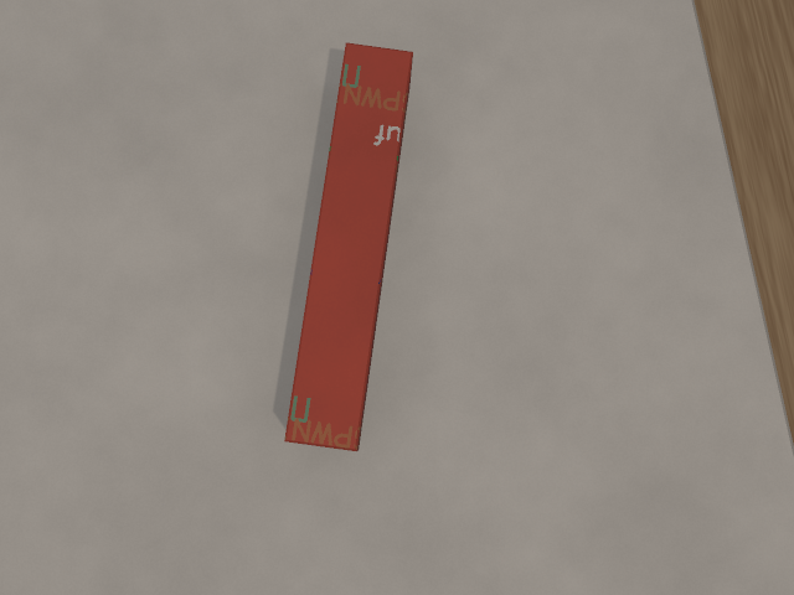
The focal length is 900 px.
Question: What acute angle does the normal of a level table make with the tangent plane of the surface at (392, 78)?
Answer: About 90°

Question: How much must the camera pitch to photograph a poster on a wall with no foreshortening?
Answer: About 81°

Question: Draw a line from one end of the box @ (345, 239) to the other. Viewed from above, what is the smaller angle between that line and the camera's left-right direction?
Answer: About 82°

